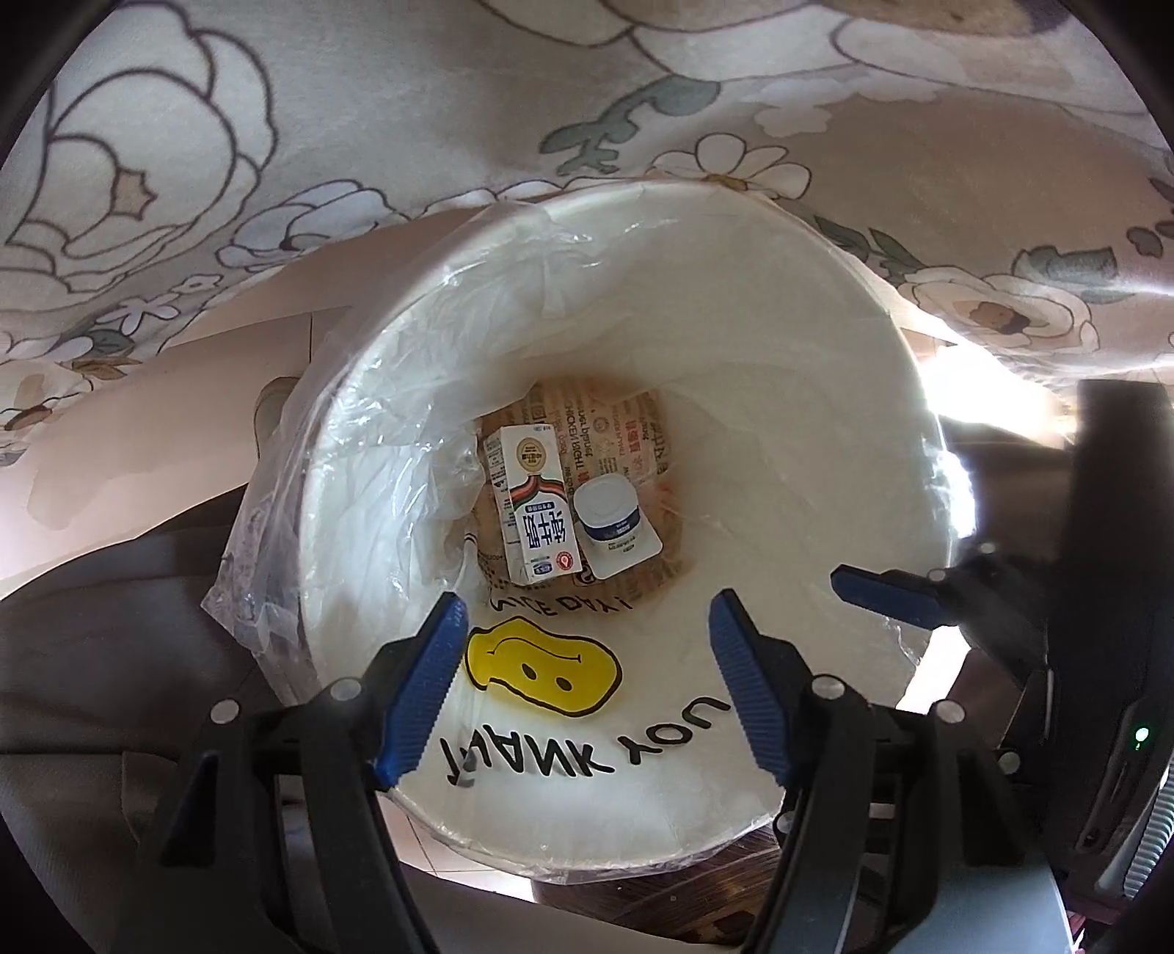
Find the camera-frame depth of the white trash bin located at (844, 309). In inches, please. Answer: 5.3 inches
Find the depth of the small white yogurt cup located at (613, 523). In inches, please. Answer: 13.0 inches
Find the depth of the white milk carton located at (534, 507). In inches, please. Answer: 13.3 inches
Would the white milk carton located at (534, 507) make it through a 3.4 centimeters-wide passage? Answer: no
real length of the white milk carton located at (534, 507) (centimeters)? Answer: 12.0 centimeters
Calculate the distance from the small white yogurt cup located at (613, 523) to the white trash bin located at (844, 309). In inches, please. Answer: 9.0 inches
